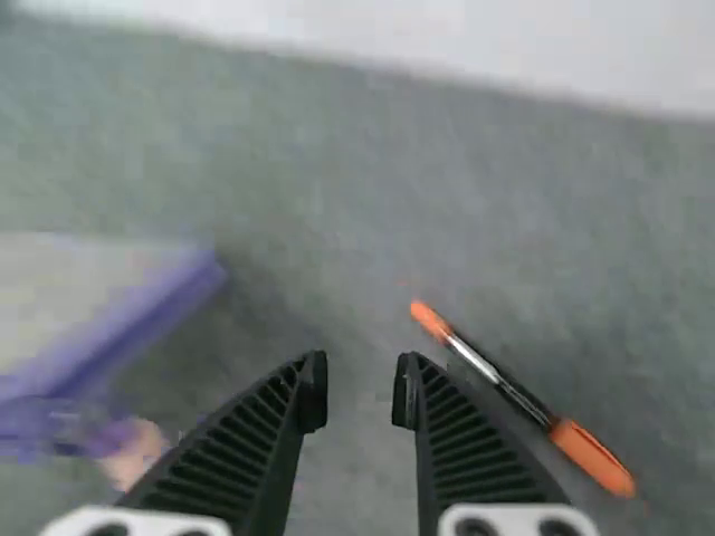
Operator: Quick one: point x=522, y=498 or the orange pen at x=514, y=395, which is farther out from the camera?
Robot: the orange pen at x=514, y=395
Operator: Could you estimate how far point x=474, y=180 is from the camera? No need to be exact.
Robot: 339 mm
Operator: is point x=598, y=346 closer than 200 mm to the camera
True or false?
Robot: false
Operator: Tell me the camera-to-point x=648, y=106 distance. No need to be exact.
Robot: 366 mm
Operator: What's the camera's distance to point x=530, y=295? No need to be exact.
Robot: 299 mm
